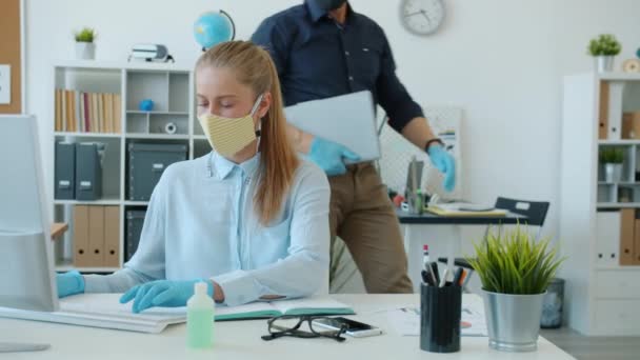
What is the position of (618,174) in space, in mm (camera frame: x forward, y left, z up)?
(4469, -1706, 33)

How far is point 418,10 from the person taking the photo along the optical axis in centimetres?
462

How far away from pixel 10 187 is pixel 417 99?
12.0ft

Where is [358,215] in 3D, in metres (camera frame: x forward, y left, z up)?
(2.56, -0.13, -0.12)

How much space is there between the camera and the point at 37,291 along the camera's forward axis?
4.07 ft

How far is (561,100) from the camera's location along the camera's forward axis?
478 centimetres

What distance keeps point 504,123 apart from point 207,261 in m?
3.36

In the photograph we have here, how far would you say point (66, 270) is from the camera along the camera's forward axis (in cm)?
416

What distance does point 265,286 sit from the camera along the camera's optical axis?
1536 millimetres

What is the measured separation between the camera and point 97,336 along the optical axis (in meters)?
1.31

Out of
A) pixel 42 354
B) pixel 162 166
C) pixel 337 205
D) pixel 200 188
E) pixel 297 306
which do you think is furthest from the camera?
pixel 162 166

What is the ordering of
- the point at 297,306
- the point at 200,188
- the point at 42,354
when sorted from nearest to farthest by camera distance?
the point at 42,354
the point at 297,306
the point at 200,188

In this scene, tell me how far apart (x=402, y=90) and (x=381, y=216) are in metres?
0.51

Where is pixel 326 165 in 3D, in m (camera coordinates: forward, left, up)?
(2.48, -0.02, 0.05)

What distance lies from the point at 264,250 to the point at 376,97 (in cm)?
122

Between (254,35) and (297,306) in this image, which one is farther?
(254,35)

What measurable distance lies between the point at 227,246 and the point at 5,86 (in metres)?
3.15

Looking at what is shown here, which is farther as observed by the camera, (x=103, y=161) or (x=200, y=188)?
(x=103, y=161)

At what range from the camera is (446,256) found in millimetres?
4246

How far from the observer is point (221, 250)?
5.64ft

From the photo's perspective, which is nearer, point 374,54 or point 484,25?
point 374,54

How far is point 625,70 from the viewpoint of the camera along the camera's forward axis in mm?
4660

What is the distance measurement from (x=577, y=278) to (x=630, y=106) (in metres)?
1.16
